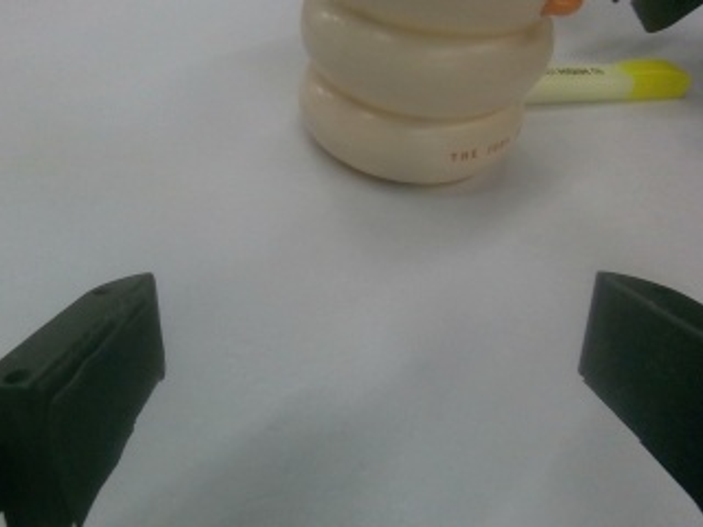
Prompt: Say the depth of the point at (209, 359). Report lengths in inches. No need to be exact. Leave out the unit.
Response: 6

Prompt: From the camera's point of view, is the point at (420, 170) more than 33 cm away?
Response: No

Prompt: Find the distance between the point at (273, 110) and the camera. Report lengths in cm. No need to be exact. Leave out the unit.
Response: 24

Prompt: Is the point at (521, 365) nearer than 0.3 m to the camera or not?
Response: Yes

